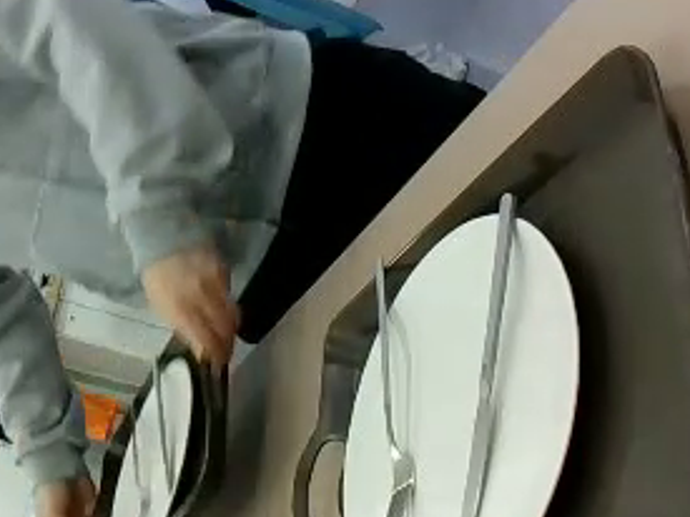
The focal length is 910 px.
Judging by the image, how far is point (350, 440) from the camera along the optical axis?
25.82 inches

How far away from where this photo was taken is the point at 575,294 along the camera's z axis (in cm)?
50.3

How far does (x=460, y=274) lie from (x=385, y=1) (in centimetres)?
312.9

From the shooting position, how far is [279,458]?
2.812 ft

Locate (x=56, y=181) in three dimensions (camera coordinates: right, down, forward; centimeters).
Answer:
(-29.3, -8.1, 89.7)

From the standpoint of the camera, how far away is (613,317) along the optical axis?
46.7cm

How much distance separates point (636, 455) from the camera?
1.376 ft

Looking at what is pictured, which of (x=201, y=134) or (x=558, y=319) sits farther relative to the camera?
(x=201, y=134)

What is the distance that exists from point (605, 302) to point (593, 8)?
0.22 metres

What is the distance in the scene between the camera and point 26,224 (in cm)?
91.3

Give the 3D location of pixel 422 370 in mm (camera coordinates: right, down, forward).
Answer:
(53, 74, 608)

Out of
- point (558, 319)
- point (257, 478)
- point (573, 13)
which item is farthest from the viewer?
point (257, 478)

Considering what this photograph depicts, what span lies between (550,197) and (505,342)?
0.315ft

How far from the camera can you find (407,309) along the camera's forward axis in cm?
63.8

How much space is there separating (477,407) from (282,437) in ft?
1.24

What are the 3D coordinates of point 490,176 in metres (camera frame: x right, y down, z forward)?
(0.094, -0.053, 0.585)

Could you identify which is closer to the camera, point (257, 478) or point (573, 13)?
point (573, 13)

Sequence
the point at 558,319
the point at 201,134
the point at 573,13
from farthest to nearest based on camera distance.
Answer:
the point at 201,134 → the point at 573,13 → the point at 558,319

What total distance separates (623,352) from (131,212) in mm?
460

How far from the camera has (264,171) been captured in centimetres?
93.9

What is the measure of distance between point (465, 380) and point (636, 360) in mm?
141

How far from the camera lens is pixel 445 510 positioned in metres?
0.54

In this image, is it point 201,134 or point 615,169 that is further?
point 201,134
